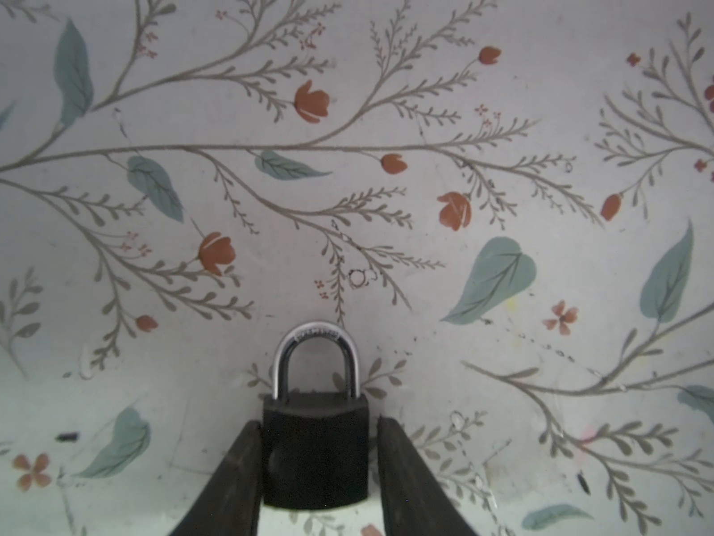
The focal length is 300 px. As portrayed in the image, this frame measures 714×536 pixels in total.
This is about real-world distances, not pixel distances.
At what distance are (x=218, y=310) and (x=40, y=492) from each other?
8.0 centimetres

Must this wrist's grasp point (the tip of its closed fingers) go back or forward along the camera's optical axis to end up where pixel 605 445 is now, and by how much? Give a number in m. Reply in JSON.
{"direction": "forward", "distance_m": 0.018}

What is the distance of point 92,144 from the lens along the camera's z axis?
84mm

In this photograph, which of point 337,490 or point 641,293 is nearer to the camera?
point 337,490

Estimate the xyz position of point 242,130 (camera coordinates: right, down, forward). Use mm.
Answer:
(-36, -40, 90)

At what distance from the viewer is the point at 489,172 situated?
0.10 meters

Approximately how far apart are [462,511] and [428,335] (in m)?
0.06

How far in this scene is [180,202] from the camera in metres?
0.09

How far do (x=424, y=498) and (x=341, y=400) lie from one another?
0.03 meters

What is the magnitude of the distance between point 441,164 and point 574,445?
0.10 m

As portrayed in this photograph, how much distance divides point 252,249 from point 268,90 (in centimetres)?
4.7

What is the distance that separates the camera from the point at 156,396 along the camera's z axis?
90 millimetres

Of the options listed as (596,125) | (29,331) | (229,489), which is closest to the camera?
(229,489)

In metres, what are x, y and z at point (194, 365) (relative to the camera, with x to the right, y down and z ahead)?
(-0.052, 0.029, 0.091)

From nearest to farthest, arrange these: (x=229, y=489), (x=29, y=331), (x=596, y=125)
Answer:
(x=229, y=489), (x=29, y=331), (x=596, y=125)

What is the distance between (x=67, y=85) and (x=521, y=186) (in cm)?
14.6

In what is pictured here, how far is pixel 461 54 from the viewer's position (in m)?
0.10

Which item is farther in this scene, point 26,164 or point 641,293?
point 641,293

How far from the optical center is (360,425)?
89mm

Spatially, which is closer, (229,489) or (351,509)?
(229,489)

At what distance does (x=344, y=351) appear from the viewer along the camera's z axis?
9.5cm

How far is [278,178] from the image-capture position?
0.303 feet

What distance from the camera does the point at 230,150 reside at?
0.295 ft

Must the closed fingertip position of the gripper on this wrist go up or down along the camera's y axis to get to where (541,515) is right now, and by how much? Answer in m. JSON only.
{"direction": "down", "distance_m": 0.028}

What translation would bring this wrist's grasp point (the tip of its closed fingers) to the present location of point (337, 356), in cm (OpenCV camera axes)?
(0.4, -2.3, 0.4)

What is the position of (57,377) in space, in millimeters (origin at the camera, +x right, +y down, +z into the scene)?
(-95, 32, 85)

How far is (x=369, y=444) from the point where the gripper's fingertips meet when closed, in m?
0.02
